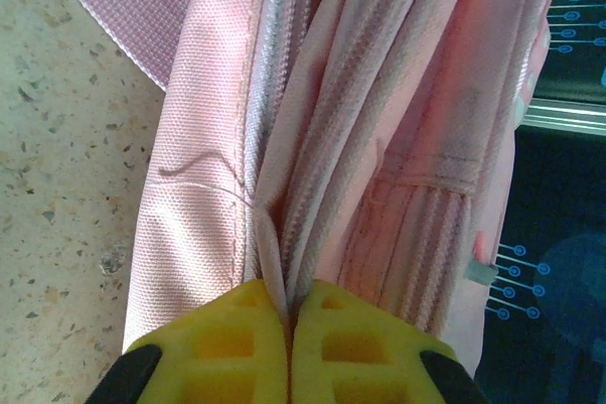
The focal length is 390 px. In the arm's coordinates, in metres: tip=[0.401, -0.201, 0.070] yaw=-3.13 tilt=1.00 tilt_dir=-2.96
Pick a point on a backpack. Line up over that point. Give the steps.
Backpack: pixel (203, 182)
Spot straight below the gripper: (140, 239)
Gap right in the image ≈ -0.003 m
Gap up in the image ≈ 0.027 m
Image right, in the arm's axes = (cos(yaw), sin(yaw)) = (cos(-3.13), sin(-3.13)) = (-1.000, -0.012)
Image up, in the arm's axes = (-sin(yaw), cos(yaw)) = (0.012, -1.000)
Move = gap right × image right + gap up × image up = -0.003 × (-1.000, -0.012) + 0.027 × (0.012, -1.000) = (0.003, -0.027) m
Target = tip + move = (0.401, -0.201) + (0.003, -0.027) = (0.404, -0.228) m
Distance to move = √(0.003² + (-0.027)²) = 0.027 m
Lined up before moving (within 0.02 m)? 0.027 ≥ 0.02, so no
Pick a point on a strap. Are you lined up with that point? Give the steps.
Strap: pixel (113, 11)
Spot straight below the gripper: (140, 239)
Gap right in the image ≈ 0.000 m
Gap up in the image ≈ 0.067 m
Image right, in the arm's axes = (cos(yaw), sin(yaw)) = (cos(-3.13), sin(-3.13)) = (-1.000, -0.012)
Image up, in the arm's axes = (-sin(yaw), cos(yaw)) = (0.012, -1.000)
Move = gap right × image right + gap up × image up = 0.000 × (-1.000, -0.012) + 0.067 × (0.012, -1.000) = (0.001, -0.067) m
Target = tip + move = (0.401, -0.201) + (0.001, -0.067) = (0.402, -0.268) m
Distance to move = √(0.001² + (-0.067)²) = 0.067 m
Lined up (within 0.02 m)? 0.067 ≥ 0.02, so no
